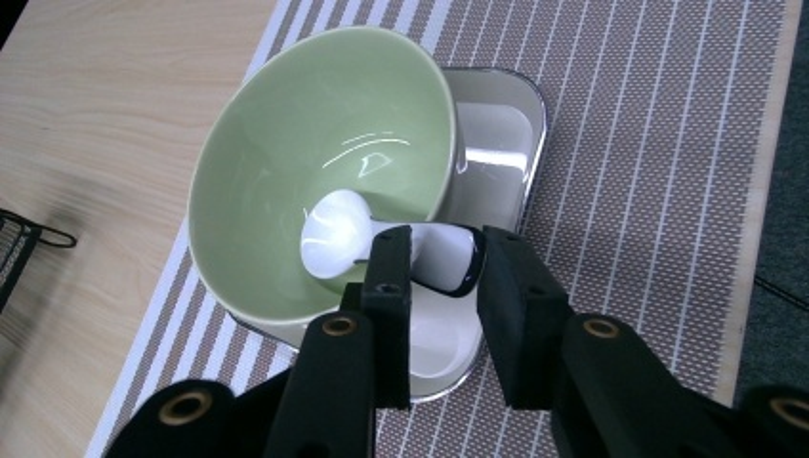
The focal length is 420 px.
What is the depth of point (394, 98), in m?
0.18
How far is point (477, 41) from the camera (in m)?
0.23
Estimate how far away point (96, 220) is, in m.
0.33
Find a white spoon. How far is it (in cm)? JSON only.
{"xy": [340, 228], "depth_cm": 17.9}
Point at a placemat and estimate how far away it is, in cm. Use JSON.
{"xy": [649, 71], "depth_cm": 18.1}
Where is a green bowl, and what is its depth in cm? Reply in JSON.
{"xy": [338, 119], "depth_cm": 20.1}
